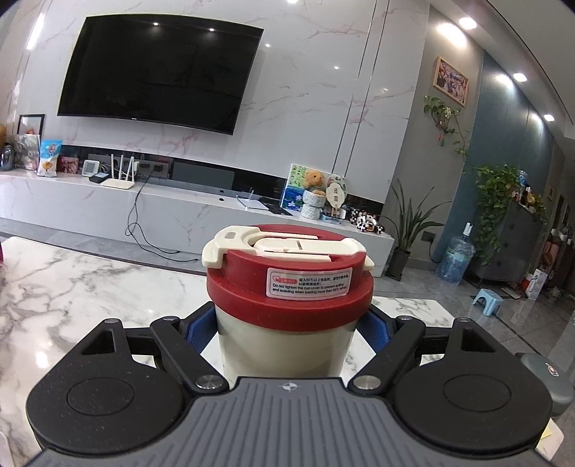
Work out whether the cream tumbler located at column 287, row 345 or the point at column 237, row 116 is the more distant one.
The point at column 237, row 116 sits farther back.
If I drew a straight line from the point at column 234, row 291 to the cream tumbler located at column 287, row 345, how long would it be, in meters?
Roughly 0.029 m.
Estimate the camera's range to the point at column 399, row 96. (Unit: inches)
It's 66.4 in away.
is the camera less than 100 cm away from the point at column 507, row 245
no
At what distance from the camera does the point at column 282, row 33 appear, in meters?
It's roughly 1.360 m from the lens.
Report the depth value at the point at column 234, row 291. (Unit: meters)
It's about 0.097 m away.
